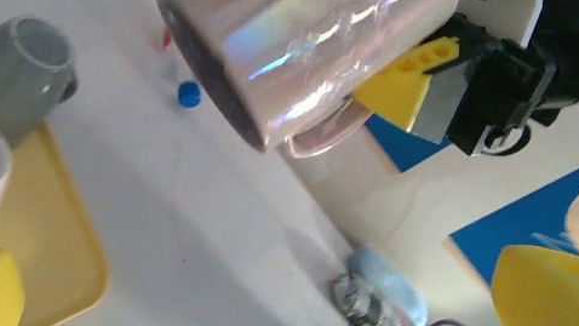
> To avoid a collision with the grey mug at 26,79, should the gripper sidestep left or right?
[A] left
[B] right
[B]
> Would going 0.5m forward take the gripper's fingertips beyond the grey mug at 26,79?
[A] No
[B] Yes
[B]
